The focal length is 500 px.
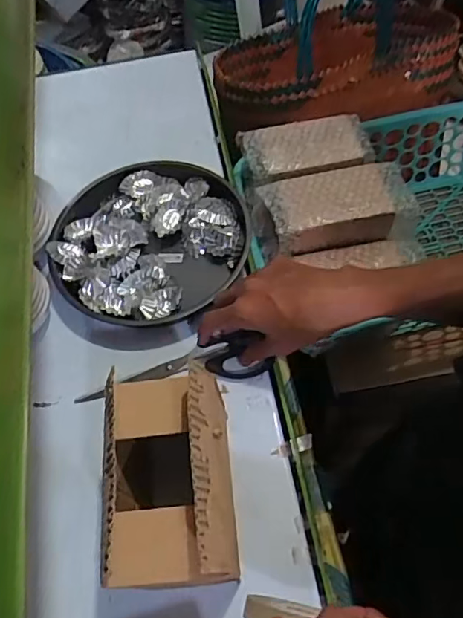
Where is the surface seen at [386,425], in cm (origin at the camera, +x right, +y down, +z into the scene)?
(27.4, 20.6, 87.8)

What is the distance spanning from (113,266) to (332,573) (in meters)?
0.395

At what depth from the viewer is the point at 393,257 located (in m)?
0.613

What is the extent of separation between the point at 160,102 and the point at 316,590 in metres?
0.623

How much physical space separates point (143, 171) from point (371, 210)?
0.276 meters

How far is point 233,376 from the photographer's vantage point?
49.3cm

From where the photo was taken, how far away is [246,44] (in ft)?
2.684

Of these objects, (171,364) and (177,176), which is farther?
(177,176)

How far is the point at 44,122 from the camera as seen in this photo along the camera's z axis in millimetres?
700

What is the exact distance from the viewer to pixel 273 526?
0.426m

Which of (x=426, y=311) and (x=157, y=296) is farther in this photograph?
(x=157, y=296)

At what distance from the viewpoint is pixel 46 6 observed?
5.988 ft

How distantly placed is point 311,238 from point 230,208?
109mm

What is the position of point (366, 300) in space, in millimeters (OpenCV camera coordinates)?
(113, -7, 416)

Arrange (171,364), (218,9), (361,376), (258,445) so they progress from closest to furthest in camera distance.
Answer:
(258,445) < (171,364) < (361,376) < (218,9)

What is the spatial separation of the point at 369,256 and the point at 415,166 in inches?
12.40

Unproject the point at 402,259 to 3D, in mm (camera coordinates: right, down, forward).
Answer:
(212, -61, 615)

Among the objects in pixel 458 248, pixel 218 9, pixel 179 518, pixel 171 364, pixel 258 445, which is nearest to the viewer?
pixel 179 518

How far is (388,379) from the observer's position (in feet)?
2.313

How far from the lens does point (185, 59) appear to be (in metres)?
0.739

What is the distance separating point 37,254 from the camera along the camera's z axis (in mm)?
570

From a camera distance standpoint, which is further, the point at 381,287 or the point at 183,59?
the point at 183,59

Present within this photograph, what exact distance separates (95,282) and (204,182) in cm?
17.2
